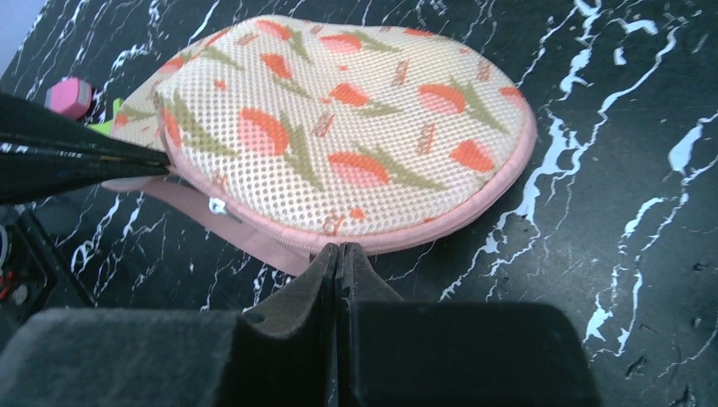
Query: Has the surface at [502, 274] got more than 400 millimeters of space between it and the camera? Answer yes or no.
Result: no
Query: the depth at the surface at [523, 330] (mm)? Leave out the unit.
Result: 33
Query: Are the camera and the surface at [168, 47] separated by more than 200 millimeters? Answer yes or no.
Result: yes
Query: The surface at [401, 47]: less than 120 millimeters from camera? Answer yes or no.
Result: no
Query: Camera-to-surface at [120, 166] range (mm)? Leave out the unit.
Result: 171
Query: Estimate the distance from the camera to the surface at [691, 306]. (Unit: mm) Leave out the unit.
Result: 175
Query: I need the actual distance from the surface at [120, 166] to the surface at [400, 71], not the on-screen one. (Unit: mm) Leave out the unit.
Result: 152
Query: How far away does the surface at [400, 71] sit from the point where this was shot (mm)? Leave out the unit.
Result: 208
